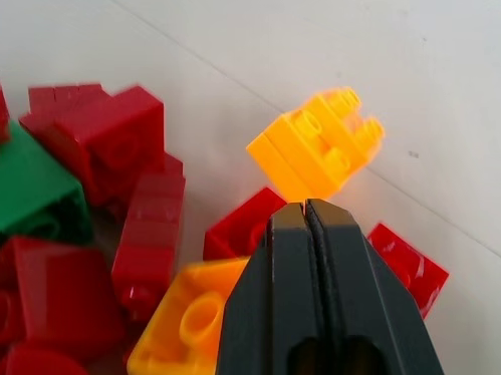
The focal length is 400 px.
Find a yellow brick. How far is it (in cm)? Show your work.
Position in the image: (316, 145)
Endpoints: (292, 111), (347, 180)
Apparent size = sqrt((347 - 292)**2 + (180 - 111)**2) = 88 px
Actual size ~ 3.3 cm
Depth = focal length * actual size / apparent size = 400 * 3.3 / 88 = 15.0 cm
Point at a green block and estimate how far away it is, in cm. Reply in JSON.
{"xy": [20, 192], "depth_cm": 11.9}
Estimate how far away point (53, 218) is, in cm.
12.4
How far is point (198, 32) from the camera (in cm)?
24.5
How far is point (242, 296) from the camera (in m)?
0.065
